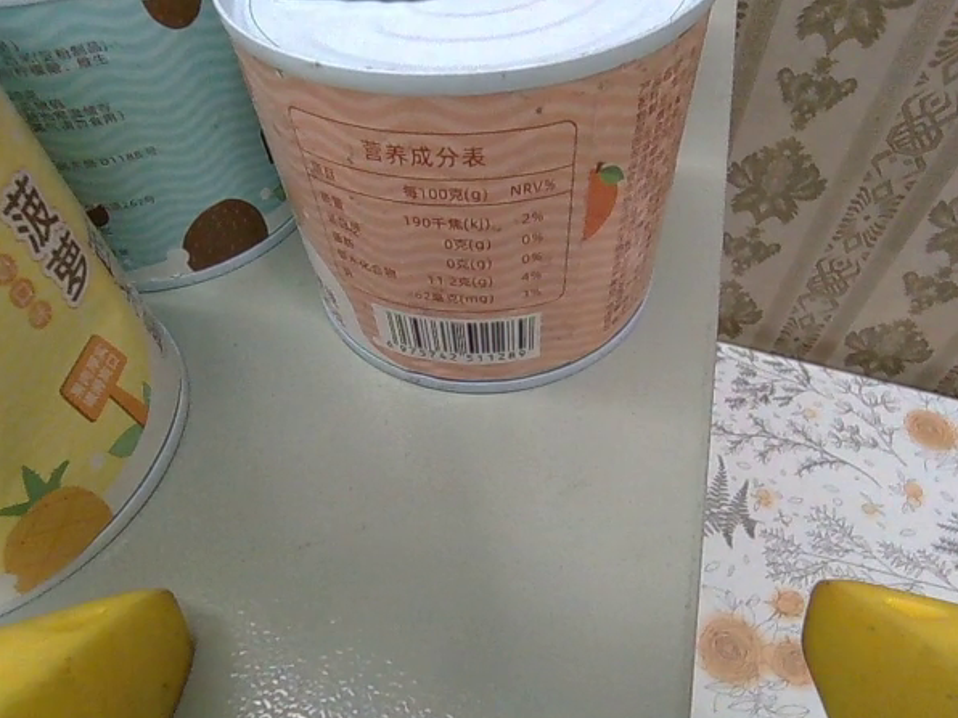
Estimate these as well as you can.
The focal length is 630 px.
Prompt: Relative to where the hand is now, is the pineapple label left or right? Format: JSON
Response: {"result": "left"}

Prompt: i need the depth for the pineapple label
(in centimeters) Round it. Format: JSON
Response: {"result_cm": 9}

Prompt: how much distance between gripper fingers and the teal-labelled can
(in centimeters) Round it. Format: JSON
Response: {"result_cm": 11}

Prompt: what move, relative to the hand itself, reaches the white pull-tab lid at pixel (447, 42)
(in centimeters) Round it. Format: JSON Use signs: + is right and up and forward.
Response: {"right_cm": -1, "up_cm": 8, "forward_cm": 2}

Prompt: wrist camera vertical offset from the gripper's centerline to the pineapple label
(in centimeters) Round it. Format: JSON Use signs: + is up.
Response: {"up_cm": 3}

